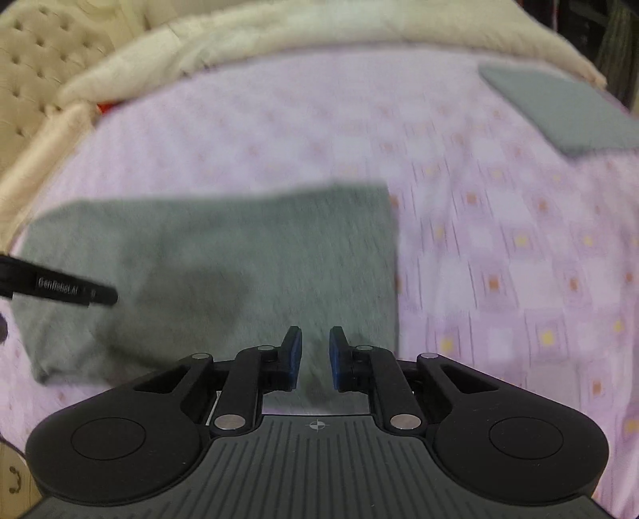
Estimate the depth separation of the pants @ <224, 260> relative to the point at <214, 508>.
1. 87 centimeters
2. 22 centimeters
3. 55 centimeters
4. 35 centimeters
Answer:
2
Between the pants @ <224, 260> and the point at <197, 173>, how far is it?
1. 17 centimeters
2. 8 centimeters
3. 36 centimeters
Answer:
1
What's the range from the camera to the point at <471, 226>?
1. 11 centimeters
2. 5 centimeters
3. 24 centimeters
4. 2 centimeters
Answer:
3
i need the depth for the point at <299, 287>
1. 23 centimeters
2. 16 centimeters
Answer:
1
